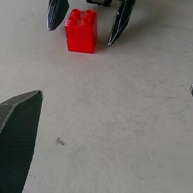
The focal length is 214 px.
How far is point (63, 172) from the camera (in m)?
0.17
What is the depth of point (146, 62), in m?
0.24
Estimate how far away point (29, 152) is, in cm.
8.4
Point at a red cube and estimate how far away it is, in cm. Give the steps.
Location: (81, 31)
Edges: (80, 10), (80, 52)
Size in pixels = 52 - 10 = 42 px
True size ≈ 4.8 cm
Depth = focal length * true size / size in pixels = 214 * 4.8 / 42 = 24.5 cm
